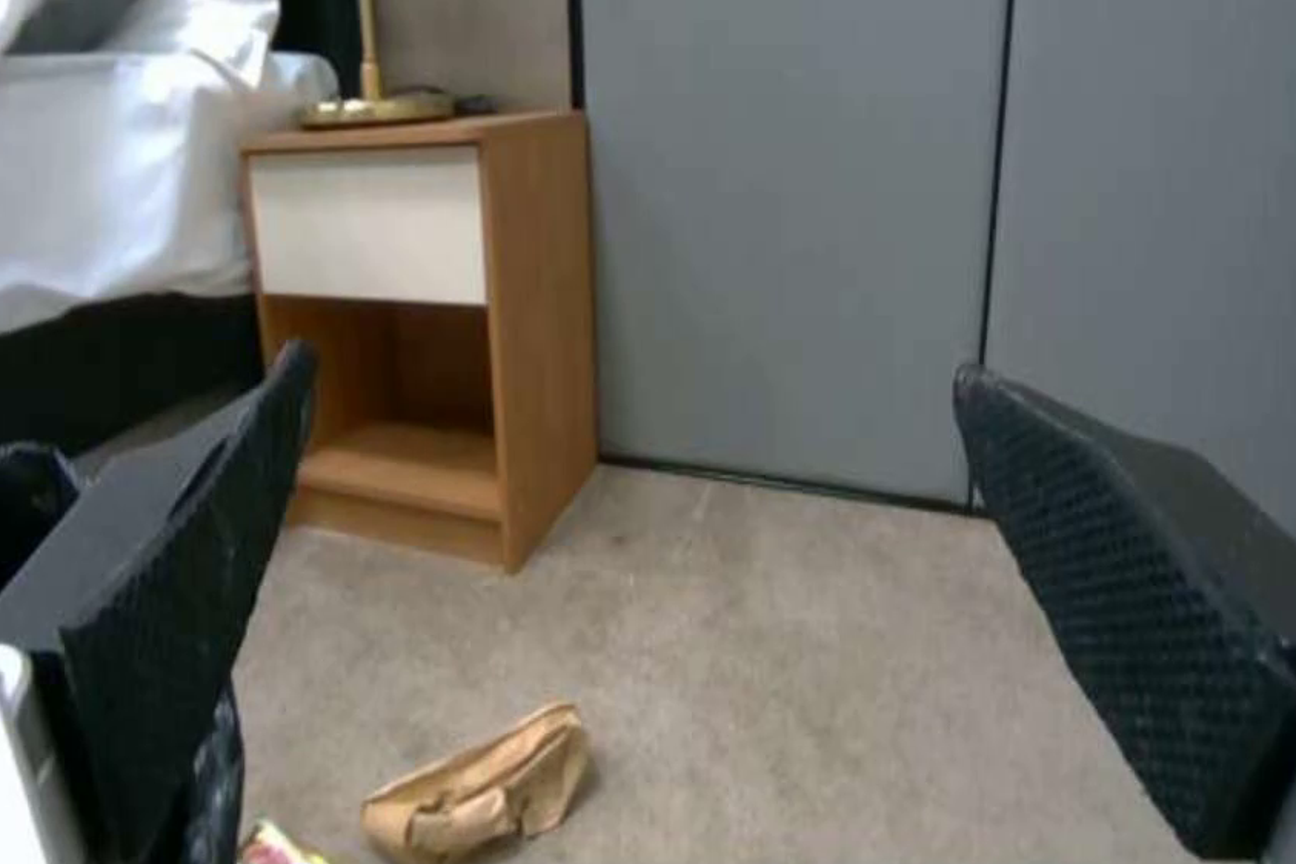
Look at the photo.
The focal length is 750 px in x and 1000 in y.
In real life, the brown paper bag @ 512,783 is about 181 mm long.
